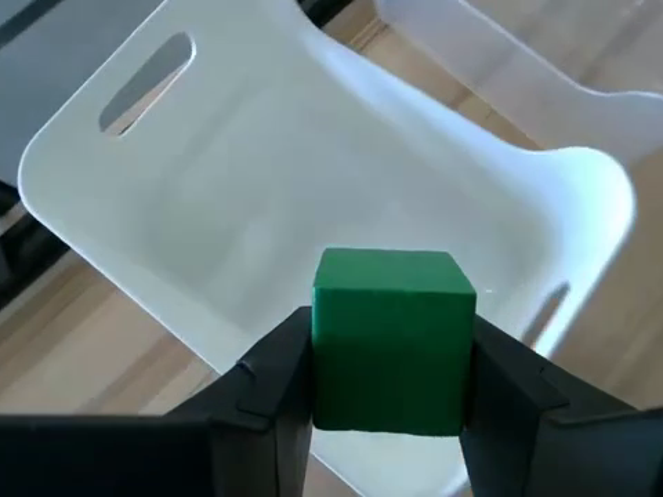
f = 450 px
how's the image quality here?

a bit soft and blurry, with dim, uneven light

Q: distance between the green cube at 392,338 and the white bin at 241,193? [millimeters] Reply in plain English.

distance from the green cube at 392,338 to the white bin at 241,193 is roughly 180 millimeters

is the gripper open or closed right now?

it's partly open, with its fingers closed around a green block.

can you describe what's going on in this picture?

a black gripper is holding a green cube above a white tray with cutout handles. the tray is sitting on a light wood-grain surface, and part of a translucent container shows at the top right. there are some grey and black things at the upper left edge too.

